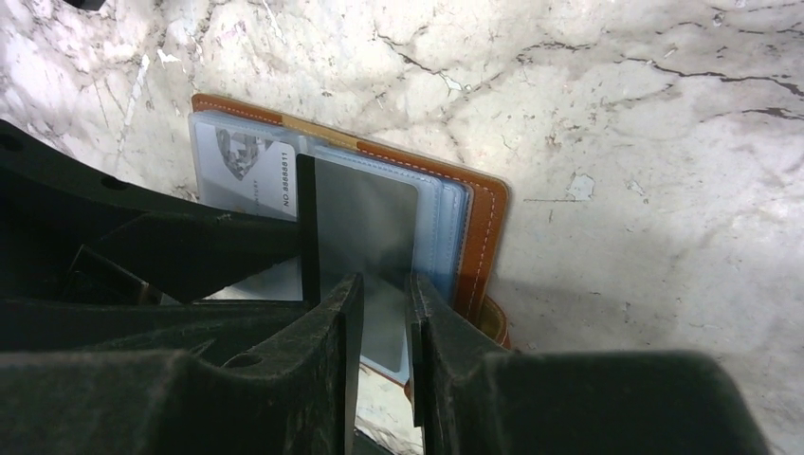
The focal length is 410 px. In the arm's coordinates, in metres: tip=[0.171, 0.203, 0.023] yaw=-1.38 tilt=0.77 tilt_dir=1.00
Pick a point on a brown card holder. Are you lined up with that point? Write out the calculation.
Brown card holder: pixel (476, 307)
Where the gripper would land if lowered straight down: (398, 273)
Gap right in the picture ≈ 0.030 m
Gap up in the picture ≈ -0.007 m
Picture right, in the arm's axes = (cos(yaw), sin(yaw)) = (cos(-1.38), sin(-1.38)) = (0.190, -0.982)
Picture up, in the arm's axes = (-sin(yaw), cos(yaw)) = (0.982, 0.190)
Move = gap right × picture right + gap up × picture up = 0.030 × (0.190, -0.982) + (-0.007) × (0.982, 0.190) = (-0.001, -0.031) m
Target = tip + move = (0.171, 0.203) + (-0.001, -0.031) = (0.170, 0.172) m
Distance to move = √((-0.001)² + (-0.031)²) = 0.031 m
Lined up (within 0.02 m)? 0.031 ≥ 0.02, so no
